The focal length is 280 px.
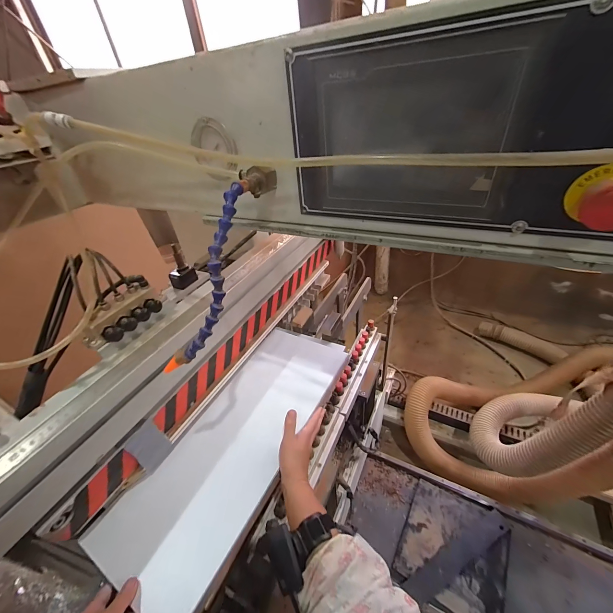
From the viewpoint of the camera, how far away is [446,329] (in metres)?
2.052

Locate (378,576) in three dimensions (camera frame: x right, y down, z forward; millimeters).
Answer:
(90, 338, 355)

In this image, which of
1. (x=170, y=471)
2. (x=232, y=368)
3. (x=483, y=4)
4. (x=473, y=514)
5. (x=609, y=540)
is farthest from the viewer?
(x=609, y=540)

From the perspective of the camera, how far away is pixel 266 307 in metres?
0.723

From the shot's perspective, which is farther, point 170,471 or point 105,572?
point 170,471

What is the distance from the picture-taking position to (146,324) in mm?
491

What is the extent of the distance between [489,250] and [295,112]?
10.25 inches

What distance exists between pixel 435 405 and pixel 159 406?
129.4 cm

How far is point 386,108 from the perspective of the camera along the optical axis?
281mm

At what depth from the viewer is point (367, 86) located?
27.2 cm

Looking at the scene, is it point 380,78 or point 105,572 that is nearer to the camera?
point 380,78

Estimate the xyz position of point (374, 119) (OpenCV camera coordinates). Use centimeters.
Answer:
(7.0, -19.1, 29.0)

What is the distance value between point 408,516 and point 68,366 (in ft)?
3.660

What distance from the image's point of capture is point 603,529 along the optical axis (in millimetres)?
1099

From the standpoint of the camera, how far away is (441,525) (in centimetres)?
96.0

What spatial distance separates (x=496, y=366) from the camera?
5.802ft

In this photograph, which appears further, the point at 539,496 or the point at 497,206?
the point at 539,496

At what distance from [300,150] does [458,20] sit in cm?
17.5

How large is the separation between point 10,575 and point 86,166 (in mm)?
1018

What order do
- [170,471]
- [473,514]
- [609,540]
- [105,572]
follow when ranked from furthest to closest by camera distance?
[609,540]
[473,514]
[170,471]
[105,572]

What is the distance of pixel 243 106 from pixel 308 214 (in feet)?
0.488

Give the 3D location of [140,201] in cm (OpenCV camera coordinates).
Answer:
(-32.7, -20.7, 56.1)

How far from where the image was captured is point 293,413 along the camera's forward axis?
518 millimetres
